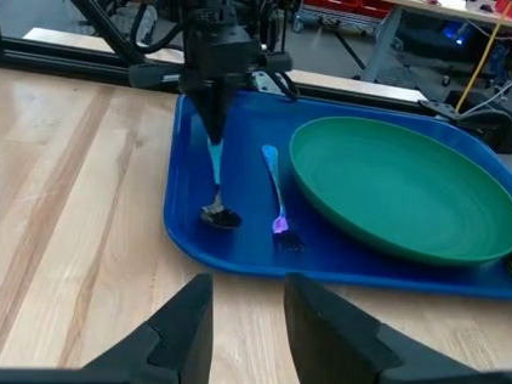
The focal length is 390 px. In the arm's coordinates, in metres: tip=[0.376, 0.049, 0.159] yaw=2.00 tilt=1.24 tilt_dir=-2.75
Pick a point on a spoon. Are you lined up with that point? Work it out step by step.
Spoon: at (217, 182)
Spot straight below the gripper: below the image
Gap right in the image ≈ 0.013 m
Gap up in the image ≈ 0.257 m
Image right, in the arm's axes = (cos(yaw), sin(yaw)) = (cos(2.00), sin(2.00)) = (-0.416, 0.909)
Image up, in the arm's axes = (-sin(yaw), cos(yaw)) = (-0.909, -0.416)
Move = gap right · image right + gap up · image up = 0.013 · (-0.416, 0.909) + 0.257 · (-0.909, -0.416) = (-0.239, -0.095) m
Target = tip + move = (0.376, 0.049) + (-0.239, -0.095) = (0.137, -0.046) m
Distance to move = √((-0.239)² + (-0.095)²) = 0.257 m
Lined up (within 0.02 m)? 0.257 ≥ 0.02, so no
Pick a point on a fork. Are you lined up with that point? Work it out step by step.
Fork: at (277, 193)
Spot straight below the gripper: below the image
Gap right in the image ≈ 0.079 m
Gap up in the image ≈ 0.266 m
Image right, in the arm's axes = (cos(yaw), sin(yaw)) = (cos(2.00), sin(2.00)) = (-0.416, 0.909)
Image up, in the arm's axes = (-sin(yaw), cos(yaw)) = (-0.909, -0.416)
Move = gap right · image right + gap up · image up = 0.079 · (-0.416, 0.909) + 0.266 · (-0.909, -0.416) = (-0.275, -0.039) m
Target = tip + move = (0.376, 0.049) + (-0.275, -0.039) = (0.101, 0.010) m
Distance to move = √((-0.275)² + (-0.039)²) = 0.278 m
Lined up (within 0.02 m)? 0.278 ≥ 0.02, so no
